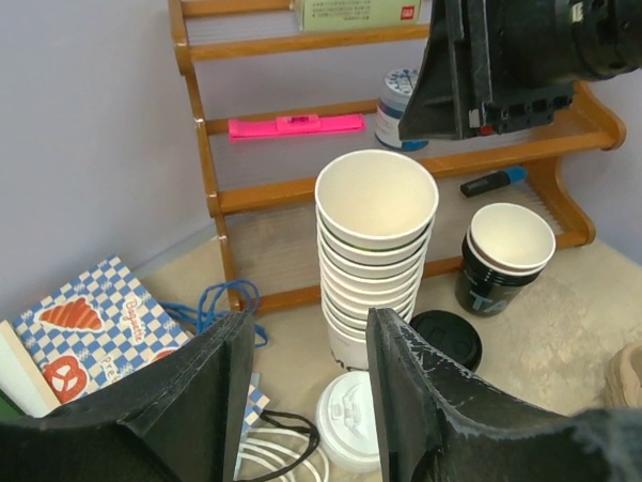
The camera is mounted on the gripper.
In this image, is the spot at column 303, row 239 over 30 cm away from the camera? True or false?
true
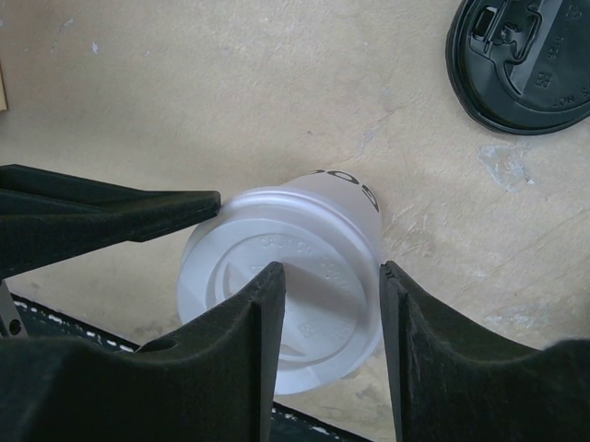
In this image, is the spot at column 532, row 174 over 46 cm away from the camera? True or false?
false
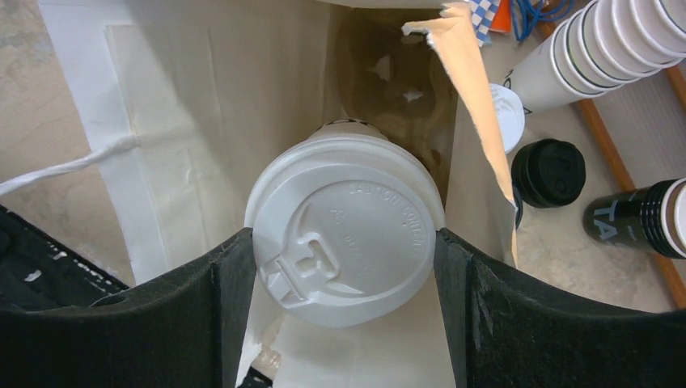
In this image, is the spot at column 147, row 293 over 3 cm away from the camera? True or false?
true
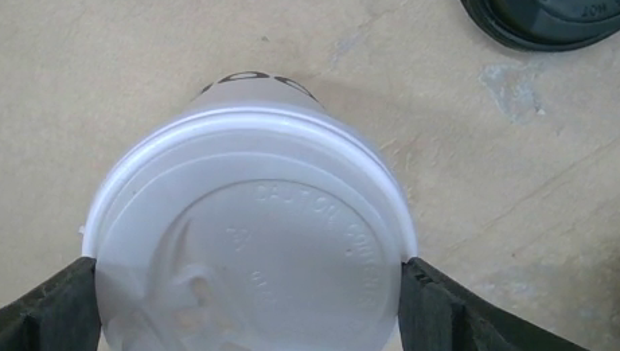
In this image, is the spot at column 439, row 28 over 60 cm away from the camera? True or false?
false
